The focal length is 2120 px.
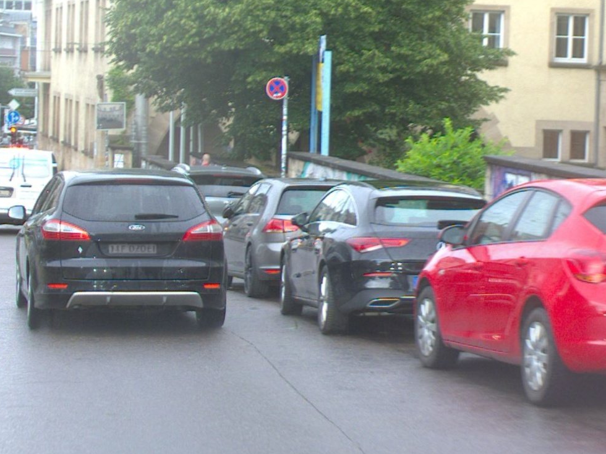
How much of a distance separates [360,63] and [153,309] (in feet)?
91.8

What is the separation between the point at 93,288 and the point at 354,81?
3018cm

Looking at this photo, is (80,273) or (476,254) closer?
(476,254)

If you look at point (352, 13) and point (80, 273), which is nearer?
point (80, 273)

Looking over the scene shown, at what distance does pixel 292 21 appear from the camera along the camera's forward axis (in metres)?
45.1

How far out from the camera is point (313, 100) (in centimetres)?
4800

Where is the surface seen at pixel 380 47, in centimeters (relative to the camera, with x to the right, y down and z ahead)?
(172, -397, 4698)

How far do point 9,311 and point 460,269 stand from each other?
7218mm

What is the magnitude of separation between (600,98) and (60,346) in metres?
56.1

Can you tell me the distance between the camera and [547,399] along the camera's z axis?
13.7 metres

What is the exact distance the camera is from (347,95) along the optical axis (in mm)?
42870

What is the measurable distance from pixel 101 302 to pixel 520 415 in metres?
5.76

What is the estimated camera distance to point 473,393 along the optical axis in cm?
1456

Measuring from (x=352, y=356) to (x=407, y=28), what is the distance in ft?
99.9

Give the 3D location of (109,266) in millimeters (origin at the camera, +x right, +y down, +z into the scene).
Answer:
(-1666, 339, 18258)

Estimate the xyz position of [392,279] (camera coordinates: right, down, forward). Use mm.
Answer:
(778, 451, 18277)

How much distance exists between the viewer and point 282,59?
45.4 m

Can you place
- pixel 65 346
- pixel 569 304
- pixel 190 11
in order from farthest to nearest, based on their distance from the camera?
1. pixel 190 11
2. pixel 65 346
3. pixel 569 304

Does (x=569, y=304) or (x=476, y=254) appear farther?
(x=476, y=254)

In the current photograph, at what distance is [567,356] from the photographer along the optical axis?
13.2 metres

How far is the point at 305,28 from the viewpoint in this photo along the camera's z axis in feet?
149

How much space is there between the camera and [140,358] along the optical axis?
659 inches

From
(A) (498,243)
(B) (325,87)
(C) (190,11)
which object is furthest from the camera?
(B) (325,87)
